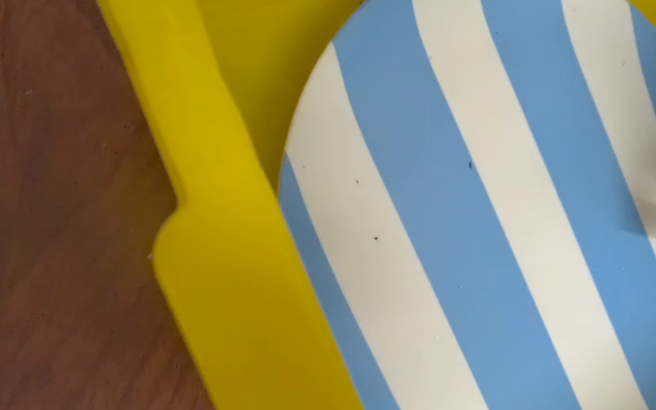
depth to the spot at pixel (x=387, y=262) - 172 millimetres
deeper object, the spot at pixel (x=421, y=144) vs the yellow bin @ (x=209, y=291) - the spot at pixel (x=421, y=144)
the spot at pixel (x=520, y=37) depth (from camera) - 199 millimetres
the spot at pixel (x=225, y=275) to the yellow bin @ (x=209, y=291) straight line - 3 millimetres
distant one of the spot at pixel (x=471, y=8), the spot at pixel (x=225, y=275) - the spot at pixel (x=471, y=8)
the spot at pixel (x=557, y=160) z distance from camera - 195 millimetres
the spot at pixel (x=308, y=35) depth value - 189 millimetres
